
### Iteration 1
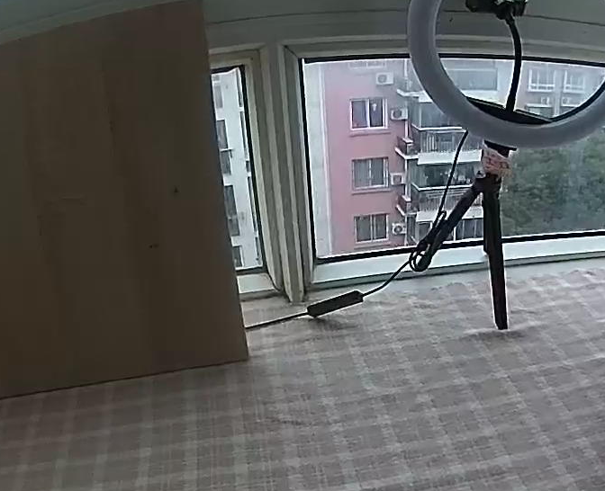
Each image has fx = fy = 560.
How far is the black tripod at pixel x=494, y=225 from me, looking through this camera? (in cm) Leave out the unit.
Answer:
64.4
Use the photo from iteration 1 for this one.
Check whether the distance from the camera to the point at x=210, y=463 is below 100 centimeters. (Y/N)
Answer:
Y
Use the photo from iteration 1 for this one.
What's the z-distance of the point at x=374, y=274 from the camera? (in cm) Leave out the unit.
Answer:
77.5

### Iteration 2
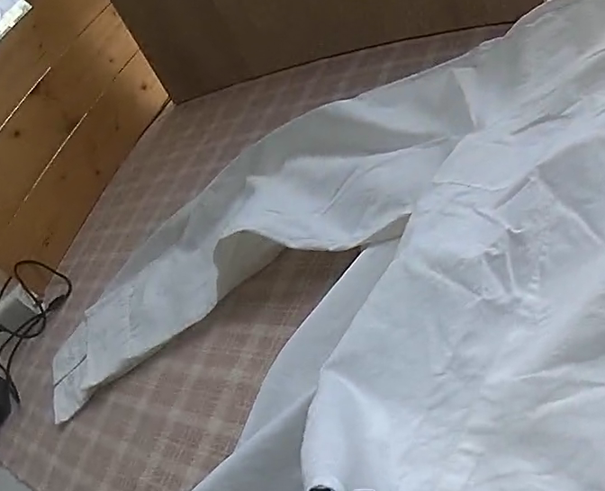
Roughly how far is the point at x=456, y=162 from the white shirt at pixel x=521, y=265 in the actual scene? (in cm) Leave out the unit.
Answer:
9.8
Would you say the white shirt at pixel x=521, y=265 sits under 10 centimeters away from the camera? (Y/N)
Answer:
N
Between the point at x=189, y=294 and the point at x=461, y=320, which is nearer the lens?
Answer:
point at x=461, y=320

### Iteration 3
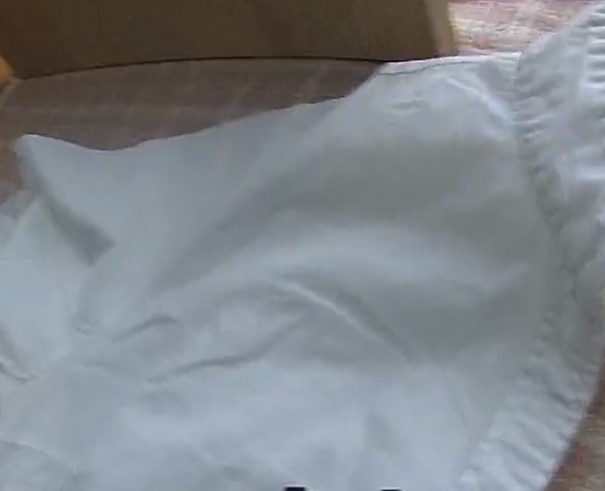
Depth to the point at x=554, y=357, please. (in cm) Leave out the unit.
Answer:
15.0
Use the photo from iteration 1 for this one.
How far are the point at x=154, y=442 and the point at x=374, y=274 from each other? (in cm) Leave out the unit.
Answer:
38.9
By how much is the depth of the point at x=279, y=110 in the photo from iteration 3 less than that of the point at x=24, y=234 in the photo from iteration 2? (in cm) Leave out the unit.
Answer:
44.4
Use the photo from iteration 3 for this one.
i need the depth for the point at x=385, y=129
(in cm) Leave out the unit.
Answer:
19.8
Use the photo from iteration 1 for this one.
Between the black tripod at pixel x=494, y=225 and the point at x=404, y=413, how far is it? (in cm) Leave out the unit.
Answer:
25.9
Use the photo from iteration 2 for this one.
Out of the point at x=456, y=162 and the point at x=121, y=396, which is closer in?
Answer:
point at x=456, y=162
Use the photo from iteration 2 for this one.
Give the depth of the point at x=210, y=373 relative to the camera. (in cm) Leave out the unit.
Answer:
42.3
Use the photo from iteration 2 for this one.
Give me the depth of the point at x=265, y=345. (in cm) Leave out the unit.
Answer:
40.9
